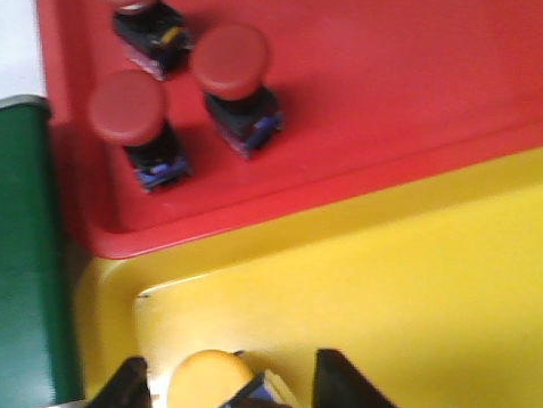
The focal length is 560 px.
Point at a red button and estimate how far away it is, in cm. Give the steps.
Pixel: (129, 106)
Endpoints: (89, 108), (165, 108)
Size in the image = 165 - 89 = 76 px
Physical size ≈ 3.7 cm
Distance from the camera = focal length × physical size / size in the image = 560 × 3.7 / 76 = 27.3 cm
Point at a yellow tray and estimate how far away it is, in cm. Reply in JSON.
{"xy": [450, 283], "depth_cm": 30.0}
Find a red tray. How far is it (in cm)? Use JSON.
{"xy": [402, 83], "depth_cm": 33.3}
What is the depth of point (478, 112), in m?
0.32
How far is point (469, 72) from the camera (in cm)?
33.0
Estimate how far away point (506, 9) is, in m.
0.34
